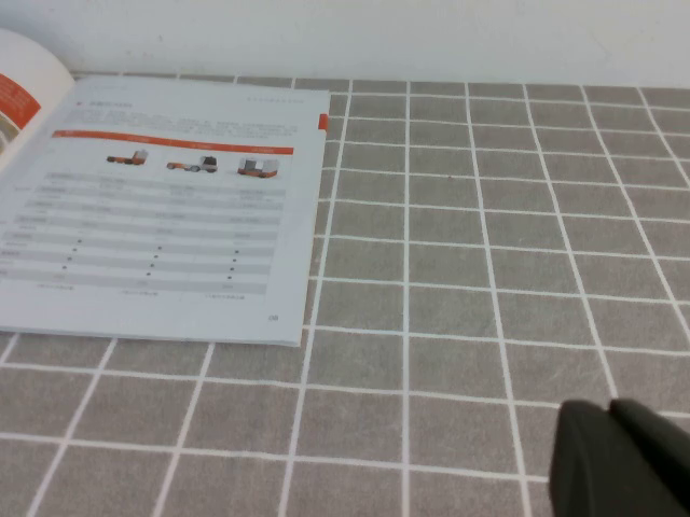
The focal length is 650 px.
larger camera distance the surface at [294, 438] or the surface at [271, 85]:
the surface at [271, 85]
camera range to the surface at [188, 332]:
338 millimeters
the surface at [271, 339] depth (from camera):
336 millimeters
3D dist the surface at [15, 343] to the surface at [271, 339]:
126 millimeters
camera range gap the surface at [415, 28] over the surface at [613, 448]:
450 millimeters
